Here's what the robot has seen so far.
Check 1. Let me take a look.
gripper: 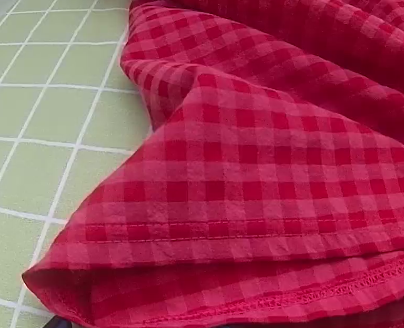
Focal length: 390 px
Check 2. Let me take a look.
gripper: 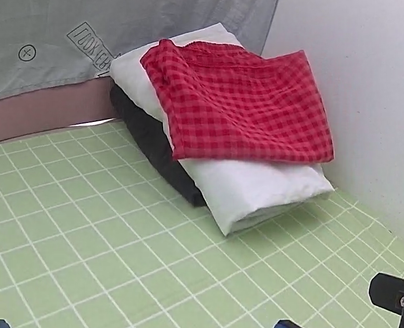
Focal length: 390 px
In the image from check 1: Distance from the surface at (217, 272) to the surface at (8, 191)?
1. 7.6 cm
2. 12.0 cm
2
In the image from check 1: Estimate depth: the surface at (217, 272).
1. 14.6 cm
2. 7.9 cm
1
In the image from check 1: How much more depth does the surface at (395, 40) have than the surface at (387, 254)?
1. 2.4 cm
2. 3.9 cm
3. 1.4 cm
2
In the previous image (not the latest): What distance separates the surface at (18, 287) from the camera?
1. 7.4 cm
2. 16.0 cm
2
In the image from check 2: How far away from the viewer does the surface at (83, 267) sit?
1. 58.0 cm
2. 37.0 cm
2
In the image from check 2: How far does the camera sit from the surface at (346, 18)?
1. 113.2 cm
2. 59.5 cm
2
